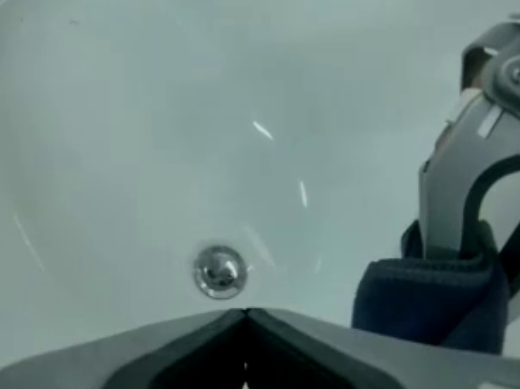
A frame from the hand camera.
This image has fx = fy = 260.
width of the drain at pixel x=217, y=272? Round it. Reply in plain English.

I'd say 3in.

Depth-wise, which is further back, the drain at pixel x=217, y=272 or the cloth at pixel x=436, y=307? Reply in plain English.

The drain is further away.

